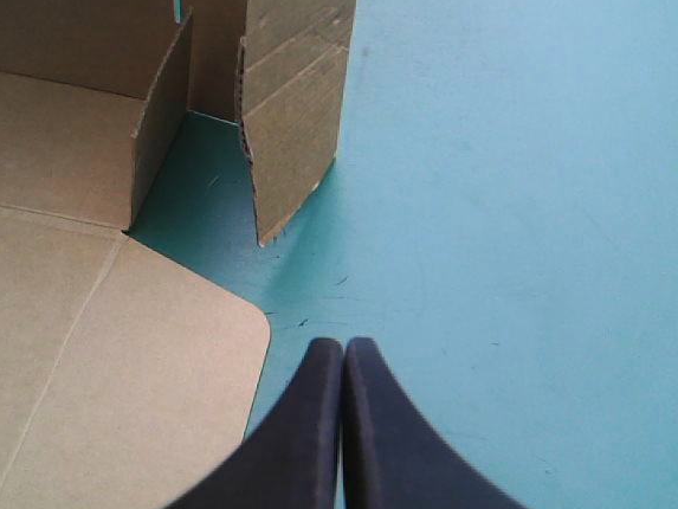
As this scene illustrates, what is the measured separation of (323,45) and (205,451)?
0.645 ft

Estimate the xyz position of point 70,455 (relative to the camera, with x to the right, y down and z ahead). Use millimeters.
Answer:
(-123, 92, 275)

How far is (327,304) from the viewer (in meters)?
0.32

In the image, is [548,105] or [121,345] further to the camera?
[548,105]

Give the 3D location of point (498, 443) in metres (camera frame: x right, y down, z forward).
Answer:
(0.077, 0.091, 0.288)

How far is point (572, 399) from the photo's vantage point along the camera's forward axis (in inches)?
11.84

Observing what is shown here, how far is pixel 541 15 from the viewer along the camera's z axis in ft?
1.47

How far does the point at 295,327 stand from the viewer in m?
0.31

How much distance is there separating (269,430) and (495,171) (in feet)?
1.03

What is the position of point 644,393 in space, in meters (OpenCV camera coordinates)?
(0.155, 0.070, 0.305)

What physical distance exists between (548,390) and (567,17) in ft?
0.98

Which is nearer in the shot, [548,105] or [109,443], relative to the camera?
[109,443]

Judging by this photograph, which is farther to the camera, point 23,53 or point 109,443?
point 23,53

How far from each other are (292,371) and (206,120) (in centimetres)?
17.7

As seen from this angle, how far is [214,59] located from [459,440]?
24.6 cm

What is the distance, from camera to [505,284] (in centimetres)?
33.1

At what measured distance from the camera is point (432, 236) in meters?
0.34

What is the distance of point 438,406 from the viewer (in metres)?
0.29

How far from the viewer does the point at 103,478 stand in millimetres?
271

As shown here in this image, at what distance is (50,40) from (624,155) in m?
0.37

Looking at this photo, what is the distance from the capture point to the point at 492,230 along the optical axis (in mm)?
348
